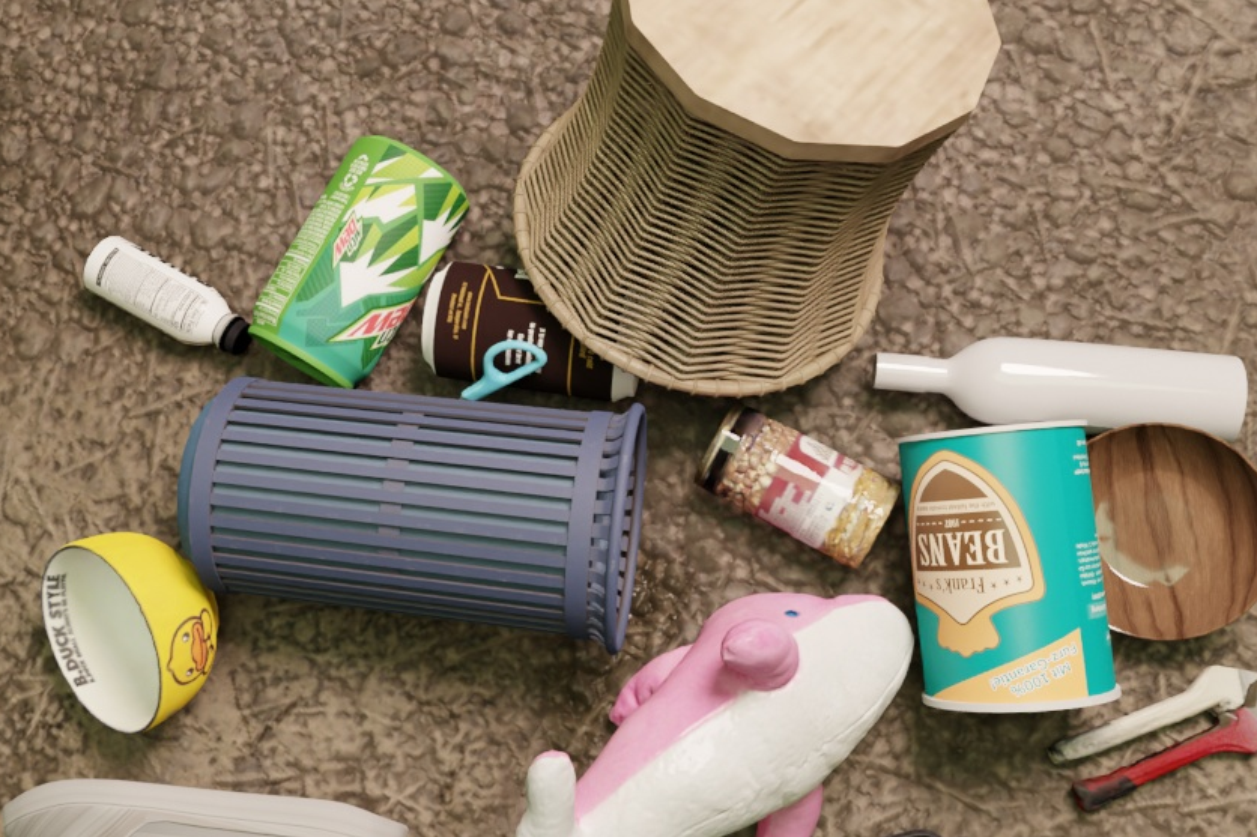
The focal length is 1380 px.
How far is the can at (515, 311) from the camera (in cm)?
83.6
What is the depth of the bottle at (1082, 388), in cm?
79.6
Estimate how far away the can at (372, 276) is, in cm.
85.6
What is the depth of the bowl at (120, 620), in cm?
82.1
